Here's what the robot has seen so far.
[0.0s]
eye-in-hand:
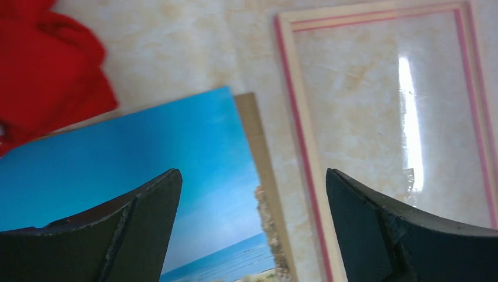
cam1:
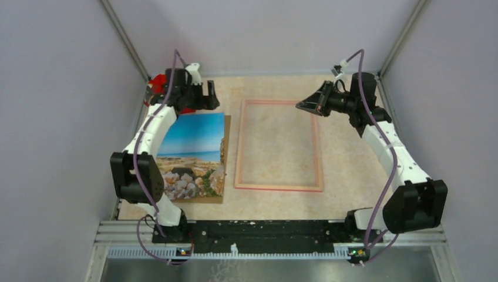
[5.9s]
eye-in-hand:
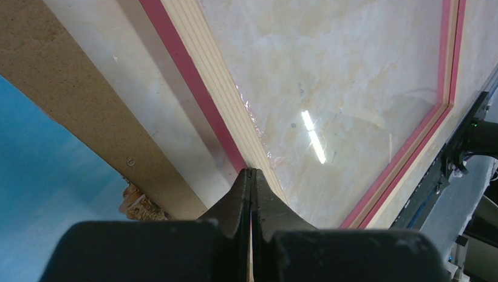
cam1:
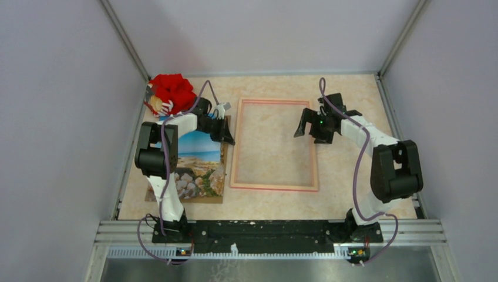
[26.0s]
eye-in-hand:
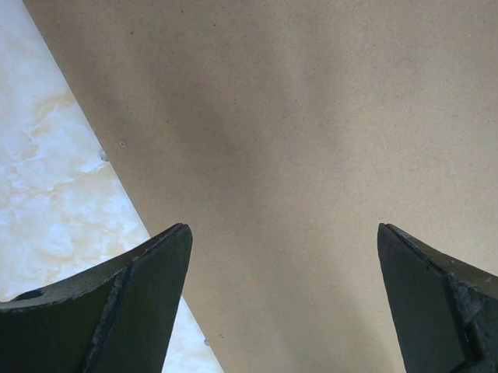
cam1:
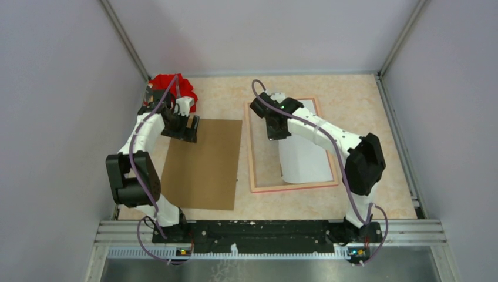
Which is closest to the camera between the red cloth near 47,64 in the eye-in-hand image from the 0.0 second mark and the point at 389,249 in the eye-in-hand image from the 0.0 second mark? The point at 389,249 in the eye-in-hand image from the 0.0 second mark
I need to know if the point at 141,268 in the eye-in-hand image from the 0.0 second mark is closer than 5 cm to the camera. No
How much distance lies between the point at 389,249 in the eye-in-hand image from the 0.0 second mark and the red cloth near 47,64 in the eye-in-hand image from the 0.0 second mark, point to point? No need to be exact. Approximately 28 cm
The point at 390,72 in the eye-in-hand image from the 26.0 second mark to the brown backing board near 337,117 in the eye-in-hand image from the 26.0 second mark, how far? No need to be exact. Approximately 4 cm
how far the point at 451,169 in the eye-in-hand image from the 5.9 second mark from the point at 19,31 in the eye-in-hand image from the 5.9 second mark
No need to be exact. Approximately 62 cm
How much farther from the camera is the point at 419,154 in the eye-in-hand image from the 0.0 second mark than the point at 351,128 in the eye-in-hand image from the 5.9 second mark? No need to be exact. 15 cm
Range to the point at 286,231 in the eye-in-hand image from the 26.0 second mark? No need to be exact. Approximately 25 cm
